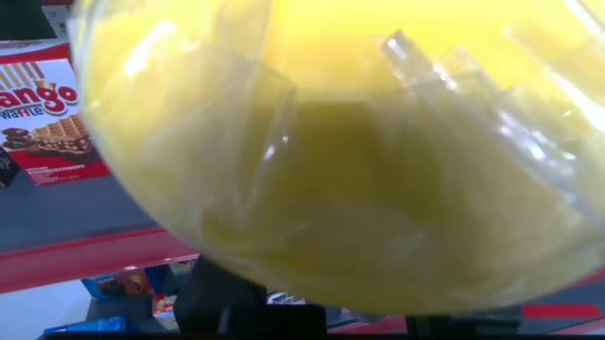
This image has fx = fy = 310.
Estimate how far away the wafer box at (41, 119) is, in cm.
28.0
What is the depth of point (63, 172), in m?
0.309
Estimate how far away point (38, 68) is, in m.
0.242
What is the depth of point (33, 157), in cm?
29.2
